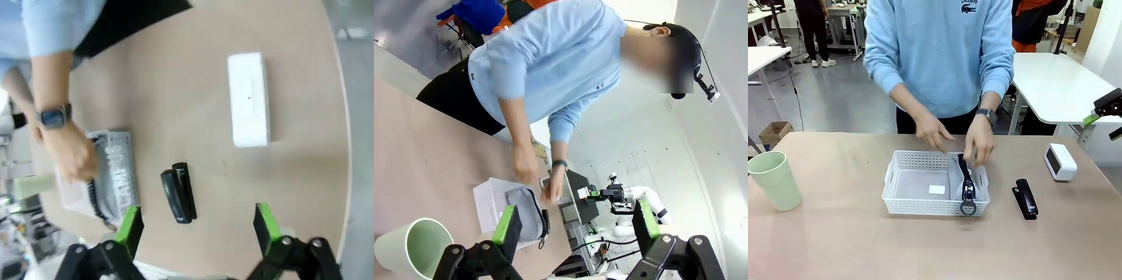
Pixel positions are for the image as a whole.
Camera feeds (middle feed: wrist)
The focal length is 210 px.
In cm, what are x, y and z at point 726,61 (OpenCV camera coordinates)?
(176.0, -87.4, 161.9)

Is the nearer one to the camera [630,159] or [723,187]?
[723,187]

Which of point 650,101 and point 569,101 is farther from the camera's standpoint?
point 650,101

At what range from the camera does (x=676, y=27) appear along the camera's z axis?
54.4 centimetres

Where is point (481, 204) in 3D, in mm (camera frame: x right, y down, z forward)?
(-224, 173, 552)

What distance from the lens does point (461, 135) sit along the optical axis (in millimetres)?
620

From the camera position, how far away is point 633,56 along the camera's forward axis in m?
0.610

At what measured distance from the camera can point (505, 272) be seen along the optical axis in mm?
85

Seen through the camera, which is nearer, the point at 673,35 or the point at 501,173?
the point at 673,35

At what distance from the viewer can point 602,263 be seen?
2.001 metres

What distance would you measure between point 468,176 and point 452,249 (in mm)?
533

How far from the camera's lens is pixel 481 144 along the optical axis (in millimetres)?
703

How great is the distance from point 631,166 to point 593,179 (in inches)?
24.74

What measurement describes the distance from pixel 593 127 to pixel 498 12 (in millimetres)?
2285

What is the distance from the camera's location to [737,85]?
5.199 feet

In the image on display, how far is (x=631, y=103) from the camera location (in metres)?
3.131

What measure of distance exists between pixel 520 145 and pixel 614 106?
9.078 feet
